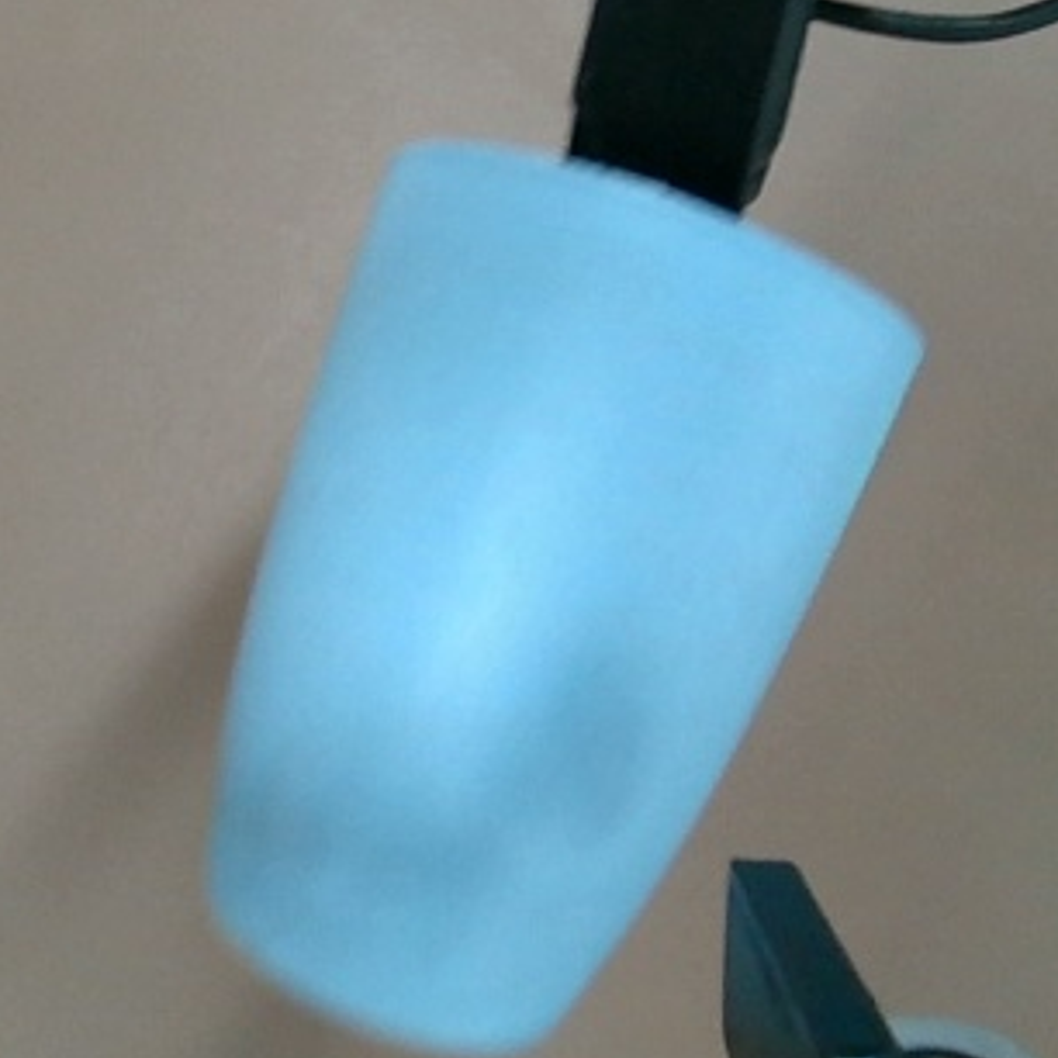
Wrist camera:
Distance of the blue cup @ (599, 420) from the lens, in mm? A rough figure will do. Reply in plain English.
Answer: In camera coordinates, the blue cup @ (599, 420) has a depth of 198mm.
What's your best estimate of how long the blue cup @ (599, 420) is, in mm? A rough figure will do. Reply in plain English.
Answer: In the real world, the longest dimension of the blue cup @ (599, 420) is about 137mm.
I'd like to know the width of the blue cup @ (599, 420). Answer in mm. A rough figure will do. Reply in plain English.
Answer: The physical width of the blue cup @ (599, 420) comes out to 83mm.
